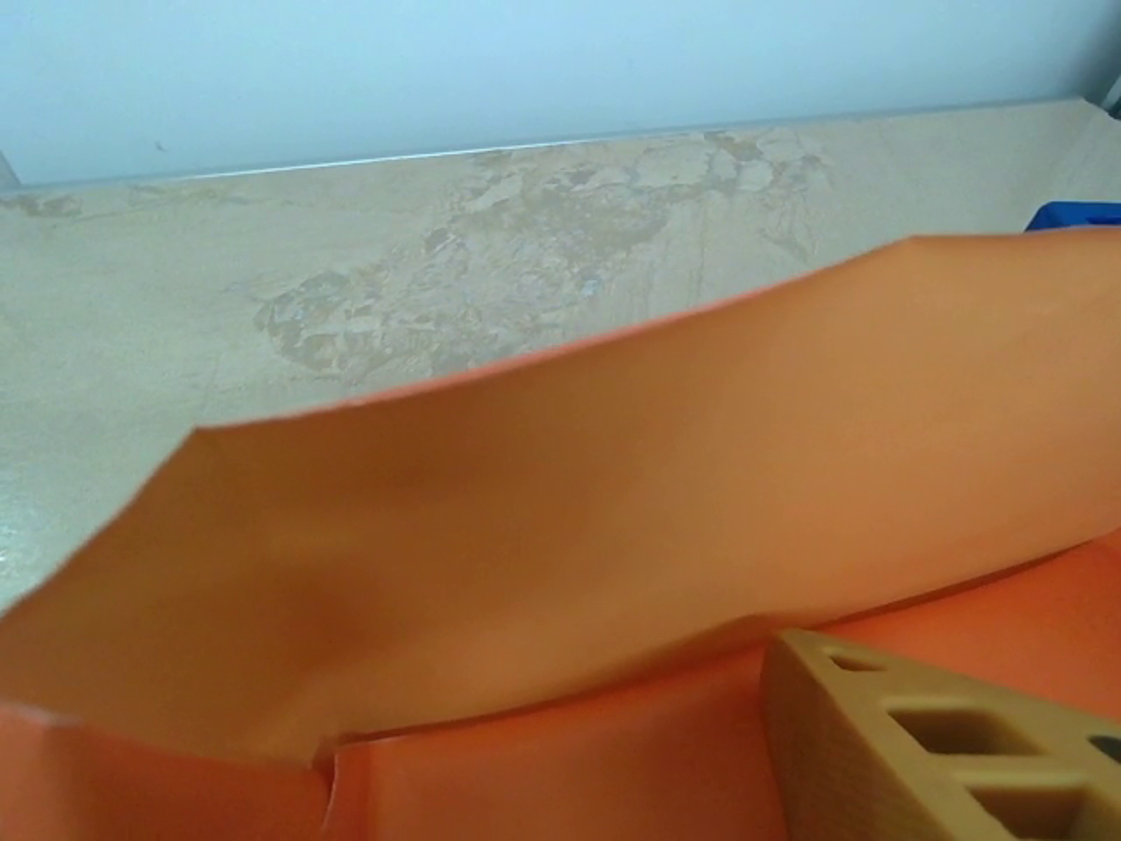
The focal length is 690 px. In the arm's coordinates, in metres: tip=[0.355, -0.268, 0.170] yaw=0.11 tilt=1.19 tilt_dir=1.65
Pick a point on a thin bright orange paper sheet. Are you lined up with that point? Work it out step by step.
Thin bright orange paper sheet: pixel (522, 535)
Where the gripper would land if lowered straight down: (559, 665)
Error right in the image ≈ -0.007 m
Error up in the image ≈ 0.003 m
Image right, in the arm's axes = (cos(yaw), sin(yaw)) = (cos(0.11), sin(0.11)) = (0.994, 0.110)
Image up, in the arm's axes = (-sin(yaw), cos(yaw)) = (-0.110, 0.994)
Move = error right × image right + error up × image up = -0.007 × (0.994, 0.110) + 0.003 × (-0.110, 0.994) = (-0.007, 0.002) m
New position = tip + move = (0.355, -0.268) + (-0.007, 0.002) = (0.348, -0.266) m
Length of the move = √((-0.007)² + 0.002²) = 0.007 m
Lined up (within 0.02 m)? 0.007 < 0.02, so yes
